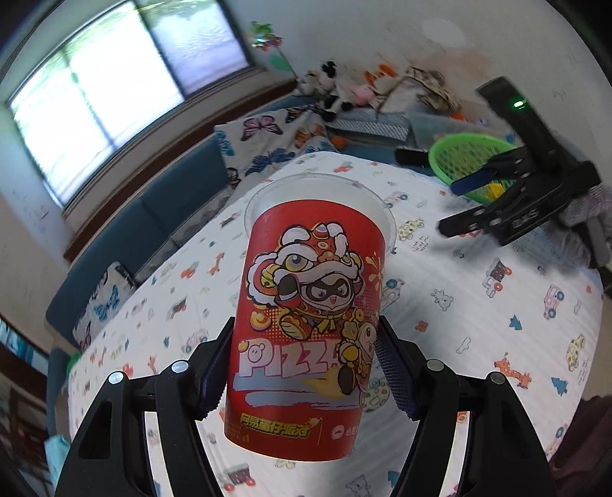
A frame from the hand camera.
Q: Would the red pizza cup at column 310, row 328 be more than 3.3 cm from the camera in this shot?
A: yep
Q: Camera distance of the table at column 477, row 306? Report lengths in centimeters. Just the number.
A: 20.2
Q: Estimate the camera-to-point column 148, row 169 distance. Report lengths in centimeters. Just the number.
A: 111.7
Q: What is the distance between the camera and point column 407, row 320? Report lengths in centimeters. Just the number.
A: 22.6
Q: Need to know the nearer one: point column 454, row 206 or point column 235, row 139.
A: point column 454, row 206
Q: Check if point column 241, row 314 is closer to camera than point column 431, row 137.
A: yep
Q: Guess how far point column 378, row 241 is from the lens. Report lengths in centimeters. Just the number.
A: 10.4
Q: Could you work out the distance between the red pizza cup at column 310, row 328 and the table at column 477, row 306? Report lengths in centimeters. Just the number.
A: 22.3
